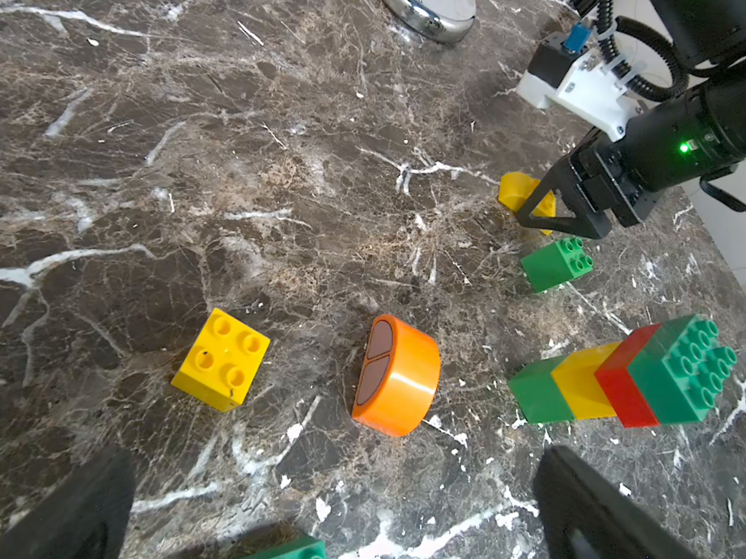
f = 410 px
**Question:** Does the ray from the fingers go within 5 cm of the yellow brick at (221, 364)? Yes or no?
**Answer:** No

**Question:** How far should you strafe to line up with the small green brick at (561, 263)? Round it.
**Answer:** Right: 19 cm

**Question:** Tell me the distance from the camera to the small green brick at (561, 263). Round it.
**Answer:** 34 cm

**Question:** what's the forward distance to the yellow brick at (221, 364) from the fingertips along the gripper's axis
Round it.
**Answer:** 8 cm

